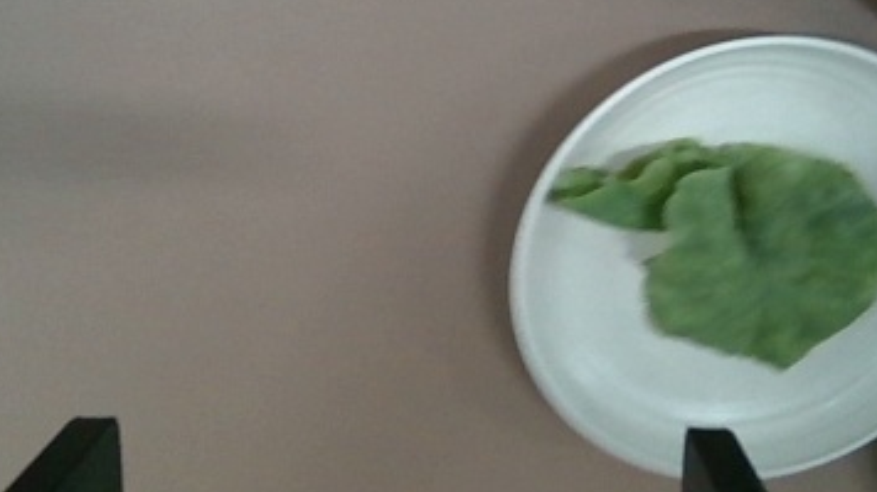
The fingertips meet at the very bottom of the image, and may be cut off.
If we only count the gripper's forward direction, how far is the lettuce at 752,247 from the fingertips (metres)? 0.232 metres
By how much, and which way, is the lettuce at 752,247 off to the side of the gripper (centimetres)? right 13.0 centimetres
